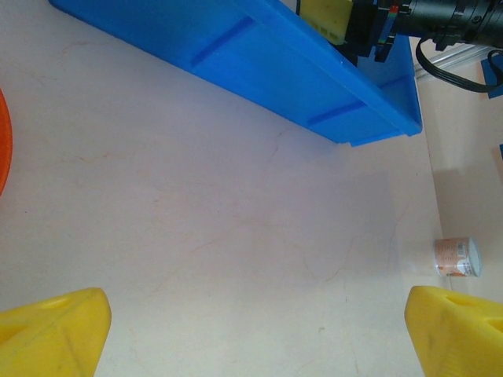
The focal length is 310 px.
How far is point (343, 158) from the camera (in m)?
0.406
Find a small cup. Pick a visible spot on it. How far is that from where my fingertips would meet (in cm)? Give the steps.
Where the fingertips would meet: at (257, 302), depth ≈ 9.4 cm
Small cup: at (457, 254), depth ≈ 57.3 cm
Ahead = object depth - fingertip depth = 57.3 - 9.4 = 47.9 cm
Right of the fingertips ≈ 38.2 cm
Down from the fingertips ≈ 9.0 cm
Total distance = sqrt(ahead^2 + right^2 + down^2) = sqrt(47.9^2 + 38.2^2 + 9.0^2) = 61.9 cm
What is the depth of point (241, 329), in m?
0.235
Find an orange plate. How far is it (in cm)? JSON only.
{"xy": [5, 129], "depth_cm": 13.9}
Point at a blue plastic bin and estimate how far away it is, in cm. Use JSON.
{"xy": [252, 47], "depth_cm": 20.8}
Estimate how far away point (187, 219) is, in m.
0.219
